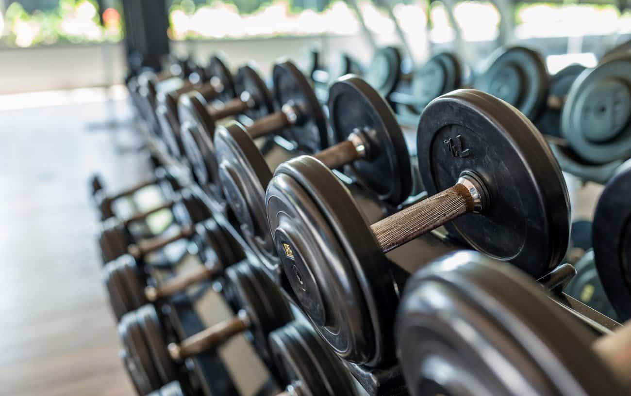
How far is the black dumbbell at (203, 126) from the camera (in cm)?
131.3
